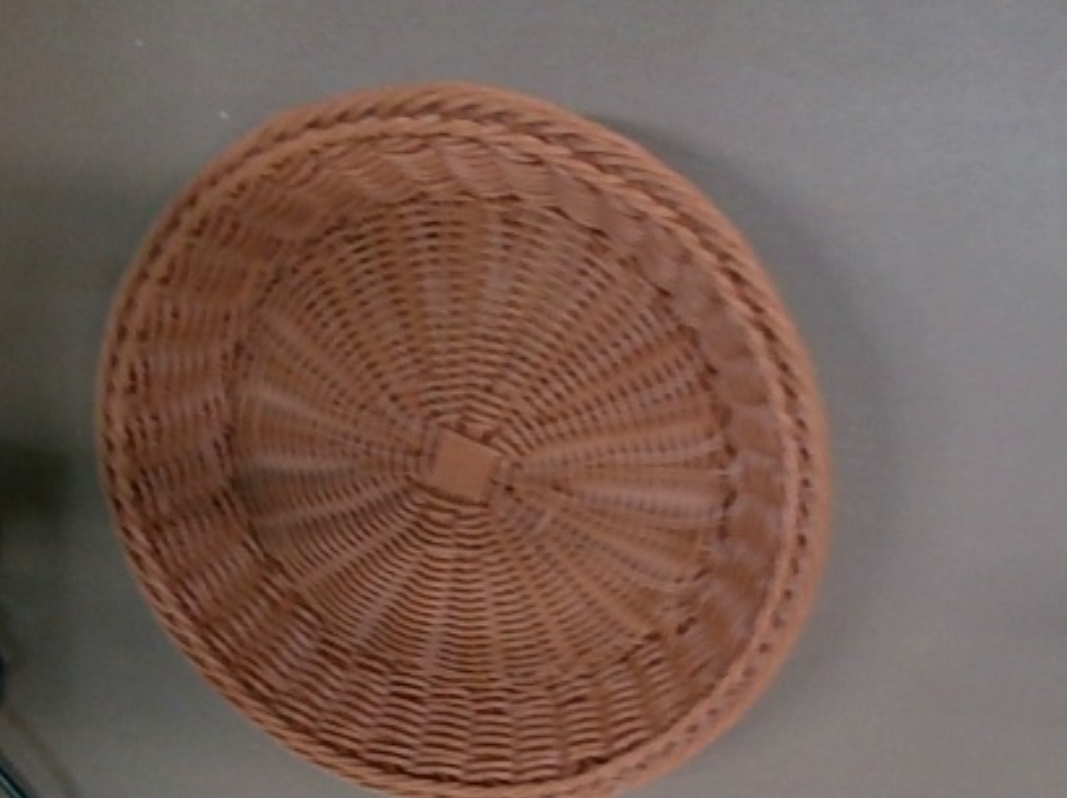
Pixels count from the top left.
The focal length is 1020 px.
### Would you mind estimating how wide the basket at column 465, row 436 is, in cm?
Probably around 28.6 centimeters.

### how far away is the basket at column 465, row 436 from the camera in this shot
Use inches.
I'd say 16.7 inches.

